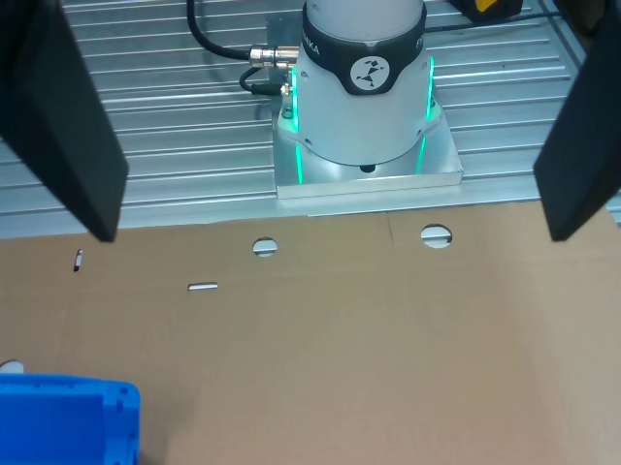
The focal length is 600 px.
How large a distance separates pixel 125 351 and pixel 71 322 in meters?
0.063

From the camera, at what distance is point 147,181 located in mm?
659

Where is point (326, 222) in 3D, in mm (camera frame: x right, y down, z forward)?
(14, -9, 616)

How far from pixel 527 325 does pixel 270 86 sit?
39.9 centimetres

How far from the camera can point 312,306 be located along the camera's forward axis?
551 millimetres

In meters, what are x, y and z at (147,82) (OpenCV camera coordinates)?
(-0.213, -0.191, 0.773)

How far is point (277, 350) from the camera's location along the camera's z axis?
52.3 centimetres

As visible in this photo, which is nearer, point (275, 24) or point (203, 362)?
point (203, 362)

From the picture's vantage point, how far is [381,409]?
48.7 centimetres

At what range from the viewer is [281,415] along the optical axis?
1.594 ft

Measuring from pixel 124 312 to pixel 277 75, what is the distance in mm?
368

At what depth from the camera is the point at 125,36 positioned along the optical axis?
843 mm

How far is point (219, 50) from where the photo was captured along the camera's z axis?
2.568ft

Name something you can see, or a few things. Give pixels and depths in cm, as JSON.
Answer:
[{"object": "ribbed metal table", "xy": [176, 116], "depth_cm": 72.9}, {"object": "blue bin", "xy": [68, 421], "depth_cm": 40.9}]

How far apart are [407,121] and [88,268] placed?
1.147 ft

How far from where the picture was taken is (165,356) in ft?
1.711

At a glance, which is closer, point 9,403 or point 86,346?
point 9,403

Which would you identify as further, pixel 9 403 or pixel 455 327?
pixel 455 327
